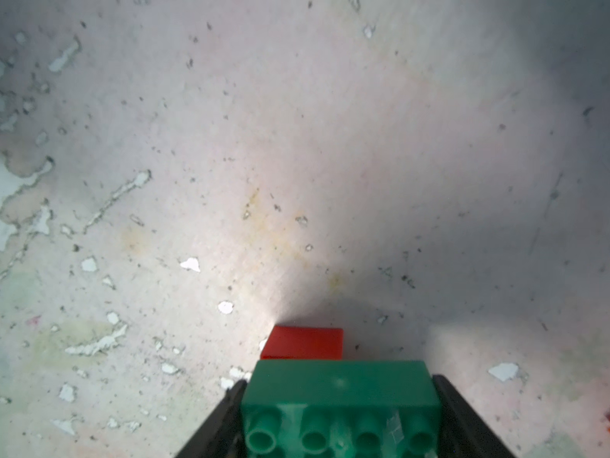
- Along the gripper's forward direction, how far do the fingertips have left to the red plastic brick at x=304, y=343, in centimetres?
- Around 1.1 cm forward.
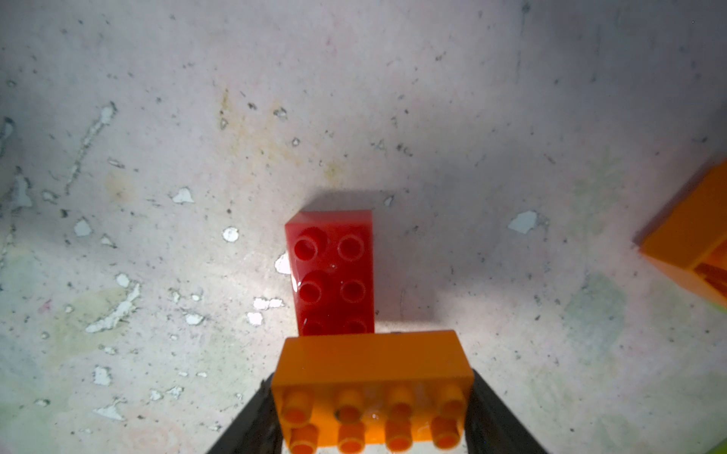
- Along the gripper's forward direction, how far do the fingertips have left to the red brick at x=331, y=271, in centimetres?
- Around 1.7 cm forward.
